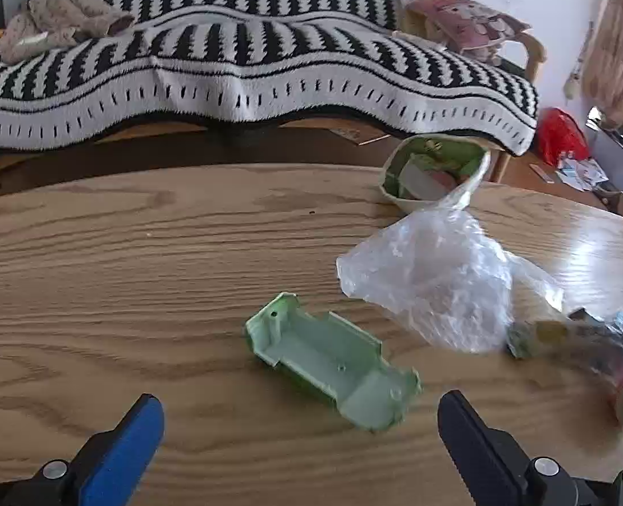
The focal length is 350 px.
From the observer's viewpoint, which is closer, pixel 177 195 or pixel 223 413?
pixel 223 413

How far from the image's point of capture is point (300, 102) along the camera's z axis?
72.6 cm

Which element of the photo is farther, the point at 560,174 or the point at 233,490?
the point at 560,174

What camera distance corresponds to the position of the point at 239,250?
0.219 meters

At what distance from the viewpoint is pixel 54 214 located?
226 millimetres

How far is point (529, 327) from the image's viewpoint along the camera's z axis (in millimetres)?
192

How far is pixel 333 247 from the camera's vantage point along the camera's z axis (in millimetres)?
232

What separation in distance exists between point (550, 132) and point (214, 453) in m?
2.362

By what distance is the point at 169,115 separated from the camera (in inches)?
26.29

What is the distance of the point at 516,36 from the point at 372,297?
3.846ft

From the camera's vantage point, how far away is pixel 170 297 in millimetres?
186

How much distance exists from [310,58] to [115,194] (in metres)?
0.591

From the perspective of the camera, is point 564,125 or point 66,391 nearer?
point 66,391

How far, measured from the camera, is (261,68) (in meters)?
0.661

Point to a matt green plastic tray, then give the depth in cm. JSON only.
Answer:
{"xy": [333, 371], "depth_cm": 14.4}

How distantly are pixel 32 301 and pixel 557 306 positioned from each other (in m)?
0.343

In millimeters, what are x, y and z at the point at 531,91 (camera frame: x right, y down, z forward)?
(664, -514, 836)

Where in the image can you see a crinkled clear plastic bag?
(433,282)

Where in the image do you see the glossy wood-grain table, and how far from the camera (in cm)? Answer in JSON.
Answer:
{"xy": [67, 299], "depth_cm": 17.3}

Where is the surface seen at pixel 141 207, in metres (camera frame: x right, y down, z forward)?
(-0.126, -0.037, 0.240)
